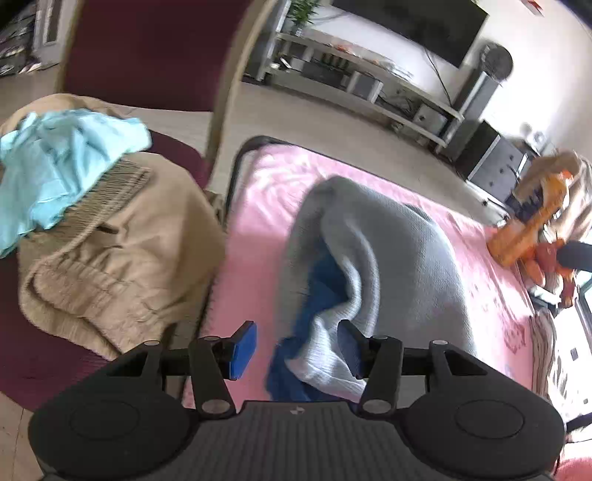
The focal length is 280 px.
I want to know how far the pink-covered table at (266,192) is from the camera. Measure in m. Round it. About 0.39 metres from the camera.
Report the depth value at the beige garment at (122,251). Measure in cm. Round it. Close to 18 centimetres.
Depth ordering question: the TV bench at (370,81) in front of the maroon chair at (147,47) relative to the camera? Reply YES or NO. NO
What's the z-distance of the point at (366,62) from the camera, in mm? About 1642 millimetres from the camera.
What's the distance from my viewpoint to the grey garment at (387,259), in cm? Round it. I'd say 23 centimetres.
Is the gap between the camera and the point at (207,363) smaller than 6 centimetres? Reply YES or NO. NO
